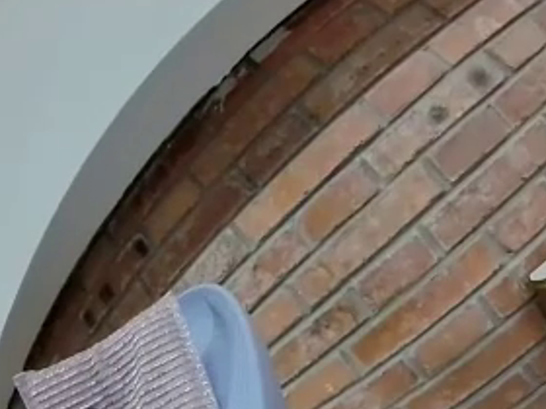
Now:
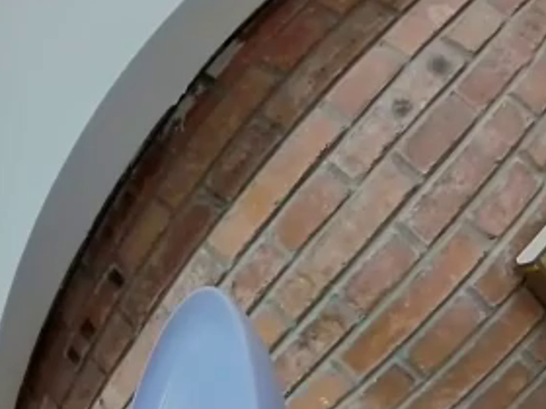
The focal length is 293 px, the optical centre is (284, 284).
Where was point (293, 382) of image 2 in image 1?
[301, 367]
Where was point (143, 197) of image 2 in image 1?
[175, 172]
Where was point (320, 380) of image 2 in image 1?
[328, 368]
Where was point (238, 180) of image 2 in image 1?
[271, 166]
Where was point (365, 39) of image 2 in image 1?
[410, 43]
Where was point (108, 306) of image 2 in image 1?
[129, 274]
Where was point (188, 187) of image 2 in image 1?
[221, 167]
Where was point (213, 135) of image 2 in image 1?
[251, 119]
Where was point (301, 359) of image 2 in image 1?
[311, 346]
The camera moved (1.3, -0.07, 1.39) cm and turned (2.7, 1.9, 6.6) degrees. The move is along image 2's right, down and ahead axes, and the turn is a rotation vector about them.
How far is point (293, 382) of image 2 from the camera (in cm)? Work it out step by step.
Same point in image 1: (301, 367)
Lens distortion: small
With the camera's turn undone = (301, 367) rotated by (-2.7, -1.9, -6.6) degrees = (302, 380)
Disparity in x = 302 - 293 = 9 px, too small to triangulate
Estimated depth ≈ 38.0 cm
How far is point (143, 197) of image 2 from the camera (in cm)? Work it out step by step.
Same point in image 1: (175, 172)
Lens distortion: too large to triangulate
Estimated depth ≈ 39.9 cm
